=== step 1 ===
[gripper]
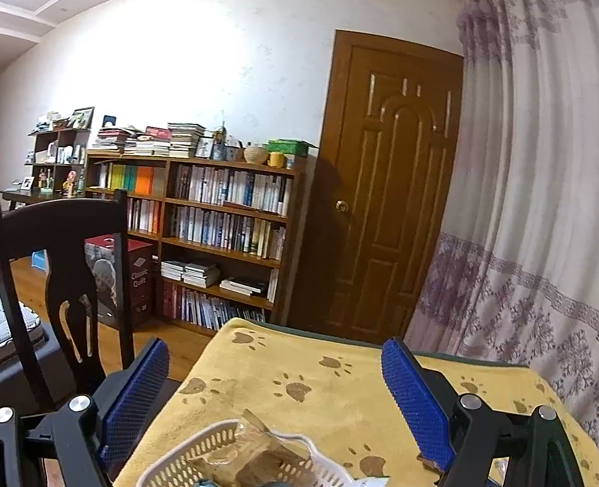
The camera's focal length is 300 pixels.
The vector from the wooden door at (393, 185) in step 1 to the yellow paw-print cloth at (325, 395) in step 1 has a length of 5.0 feet.
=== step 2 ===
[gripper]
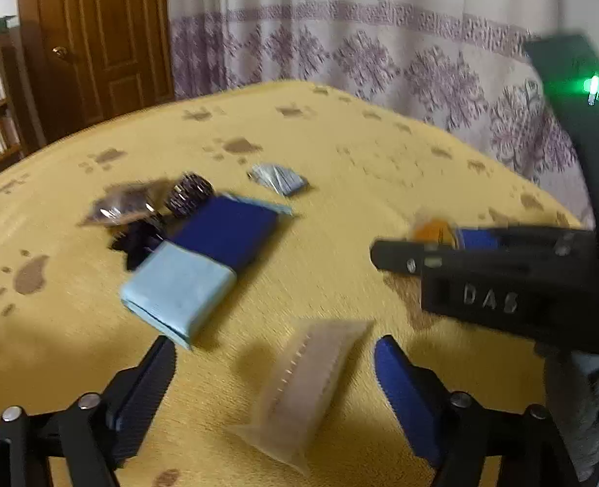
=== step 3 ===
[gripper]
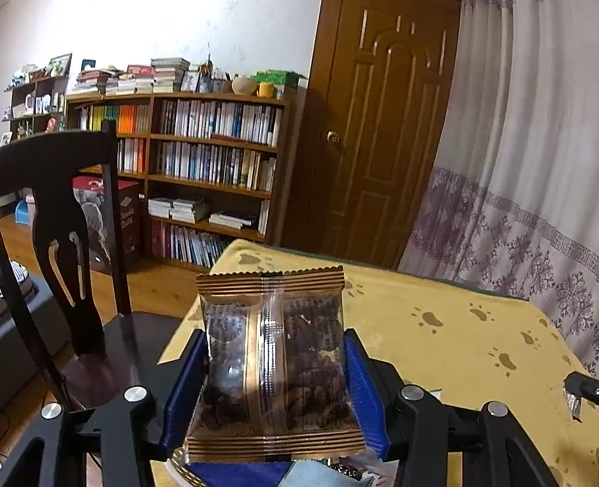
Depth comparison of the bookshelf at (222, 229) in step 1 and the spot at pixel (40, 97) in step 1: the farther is the spot at pixel (40, 97) in step 1.
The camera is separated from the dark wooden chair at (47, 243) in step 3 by 1.5 feet.
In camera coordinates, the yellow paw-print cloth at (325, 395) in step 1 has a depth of 1.4 feet.
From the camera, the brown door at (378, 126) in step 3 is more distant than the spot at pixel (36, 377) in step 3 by 2.9 feet.
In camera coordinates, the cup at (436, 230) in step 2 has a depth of 0.5 feet.
